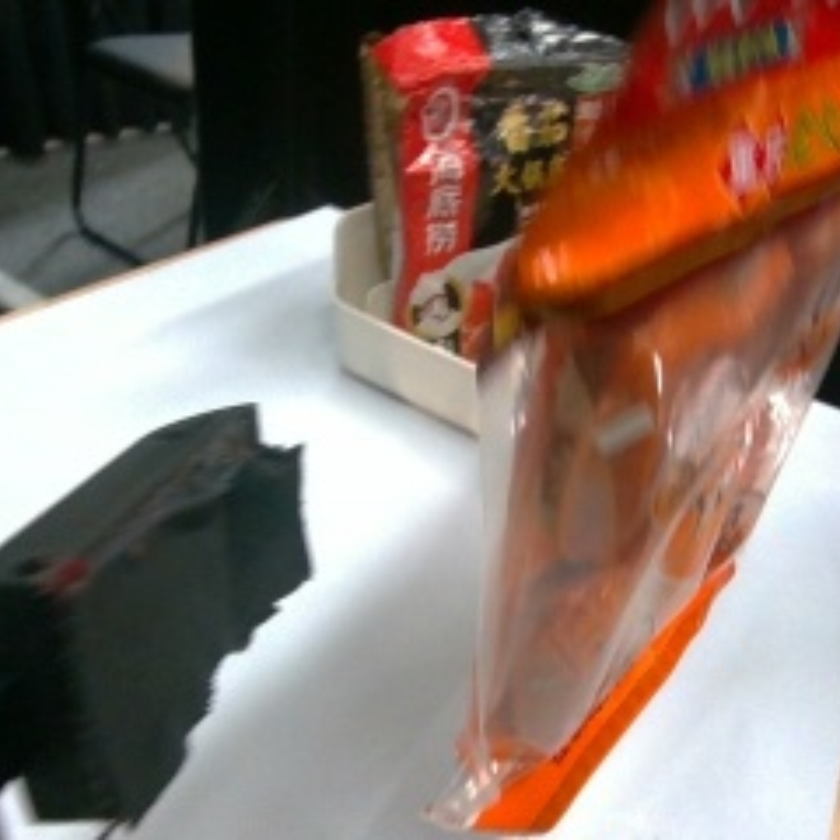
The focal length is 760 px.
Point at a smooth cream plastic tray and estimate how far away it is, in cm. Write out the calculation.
Location: (390, 358)
Opposite edges: (333, 250), (441, 418)
Size in pixels = √((441 - 333)² + (418 - 250)²) = 200 px
Actual size ≈ 11.6 cm
Distance = focal length × actual size / size in pixels = 760 × 11.6 / 200 = 44.1 cm
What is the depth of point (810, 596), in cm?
38.7
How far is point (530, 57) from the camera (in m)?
0.382
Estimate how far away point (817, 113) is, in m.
0.150
